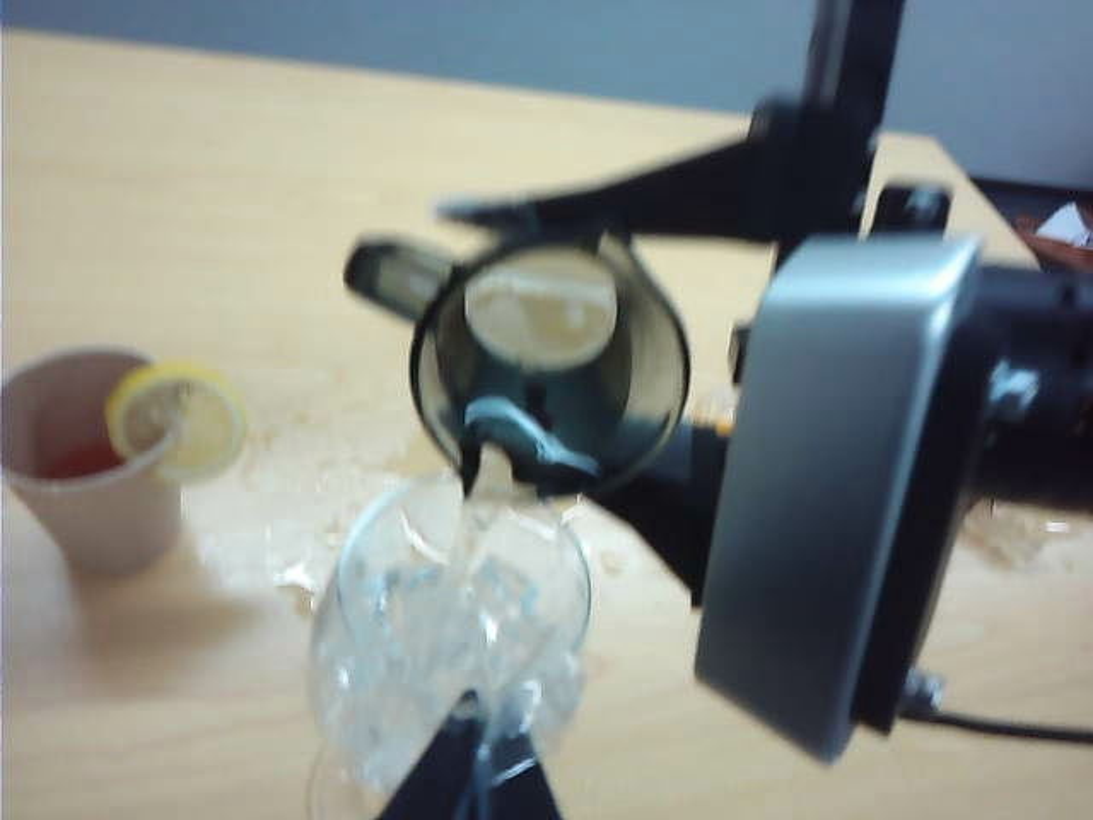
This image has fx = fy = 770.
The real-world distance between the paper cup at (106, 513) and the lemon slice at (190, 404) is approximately 5.6 cm.
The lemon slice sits 32.1 cm from the camera.
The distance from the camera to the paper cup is 32.0 cm.
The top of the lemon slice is 10.6 cm above the tabletop.
